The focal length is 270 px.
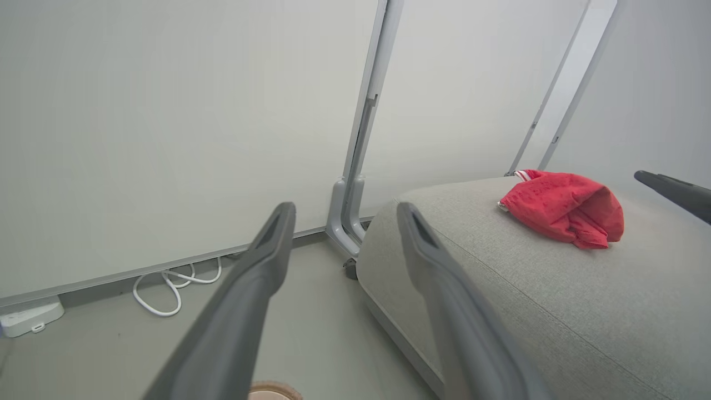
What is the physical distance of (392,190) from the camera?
3.266ft

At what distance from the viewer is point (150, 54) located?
0.432 meters

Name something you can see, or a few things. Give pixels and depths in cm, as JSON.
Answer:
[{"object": "seat", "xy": [527, 311], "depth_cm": 35.5}]

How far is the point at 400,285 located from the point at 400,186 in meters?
0.539

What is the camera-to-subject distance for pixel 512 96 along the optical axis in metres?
1.129

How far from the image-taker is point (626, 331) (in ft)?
1.023

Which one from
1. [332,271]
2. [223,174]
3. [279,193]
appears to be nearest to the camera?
[223,174]

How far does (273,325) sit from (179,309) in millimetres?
214

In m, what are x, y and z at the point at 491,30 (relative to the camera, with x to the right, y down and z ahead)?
(0.444, -0.528, 0.866)

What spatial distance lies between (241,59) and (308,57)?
14.2cm

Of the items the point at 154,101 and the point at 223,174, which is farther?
the point at 223,174

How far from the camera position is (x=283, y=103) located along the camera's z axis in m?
0.605

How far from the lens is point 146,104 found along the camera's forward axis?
460 millimetres

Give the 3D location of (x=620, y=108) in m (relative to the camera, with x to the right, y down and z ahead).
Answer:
(1.097, -0.350, 1.073)

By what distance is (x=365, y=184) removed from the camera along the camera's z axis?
901mm

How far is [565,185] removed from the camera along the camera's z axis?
17.85 inches

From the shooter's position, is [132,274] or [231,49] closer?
[231,49]

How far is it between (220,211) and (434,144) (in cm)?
74.4
